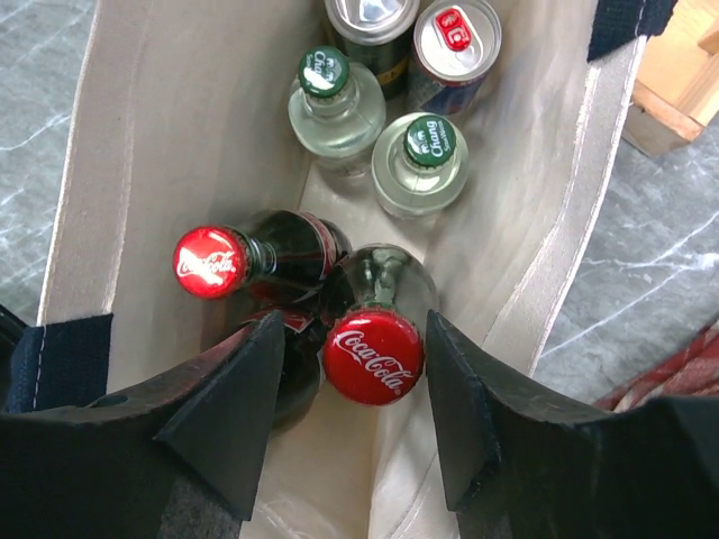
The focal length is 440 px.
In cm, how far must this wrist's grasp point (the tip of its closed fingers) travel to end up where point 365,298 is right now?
3.7

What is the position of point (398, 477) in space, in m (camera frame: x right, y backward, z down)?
(0.013, -0.190, 0.091)

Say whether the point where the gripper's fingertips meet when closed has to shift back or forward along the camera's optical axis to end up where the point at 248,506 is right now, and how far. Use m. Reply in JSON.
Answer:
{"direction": "back", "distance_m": 0.043}

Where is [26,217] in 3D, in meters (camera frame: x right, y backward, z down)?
(-0.324, -0.414, -0.047)

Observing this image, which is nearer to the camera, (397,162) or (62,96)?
(397,162)

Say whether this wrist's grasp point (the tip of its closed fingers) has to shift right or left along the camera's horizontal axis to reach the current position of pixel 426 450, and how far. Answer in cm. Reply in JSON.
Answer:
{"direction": "right", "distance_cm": 2.9}

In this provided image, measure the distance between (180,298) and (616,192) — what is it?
36.7 centimetres

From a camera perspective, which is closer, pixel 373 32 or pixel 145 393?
pixel 145 393

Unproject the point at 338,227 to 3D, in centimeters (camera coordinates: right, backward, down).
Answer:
(-2.6, -39.7, -3.6)

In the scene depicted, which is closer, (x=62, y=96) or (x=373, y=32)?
(x=373, y=32)

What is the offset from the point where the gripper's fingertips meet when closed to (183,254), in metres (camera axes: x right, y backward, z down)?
(-0.061, -0.008, -0.023)

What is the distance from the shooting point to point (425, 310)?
7.87 inches

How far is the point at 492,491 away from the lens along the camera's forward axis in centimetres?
6.3

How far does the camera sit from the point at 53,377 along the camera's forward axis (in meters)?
0.152

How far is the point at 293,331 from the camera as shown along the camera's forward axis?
0.233m

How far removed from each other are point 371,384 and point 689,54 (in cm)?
43.2

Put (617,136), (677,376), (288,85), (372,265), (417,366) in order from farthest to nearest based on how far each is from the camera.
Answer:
(677,376), (288,85), (372,265), (617,136), (417,366)

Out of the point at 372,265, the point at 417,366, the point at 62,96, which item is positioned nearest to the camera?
the point at 417,366

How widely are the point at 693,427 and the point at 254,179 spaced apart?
289 mm

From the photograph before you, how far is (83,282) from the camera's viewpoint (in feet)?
0.516

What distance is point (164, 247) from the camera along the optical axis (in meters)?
0.194

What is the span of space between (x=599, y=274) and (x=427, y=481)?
29.8 cm

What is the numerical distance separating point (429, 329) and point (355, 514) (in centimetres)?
13.1

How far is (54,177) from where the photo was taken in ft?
1.347

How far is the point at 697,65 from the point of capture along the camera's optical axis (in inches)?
14.69

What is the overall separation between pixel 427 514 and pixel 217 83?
21.4cm

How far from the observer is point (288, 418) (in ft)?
0.691
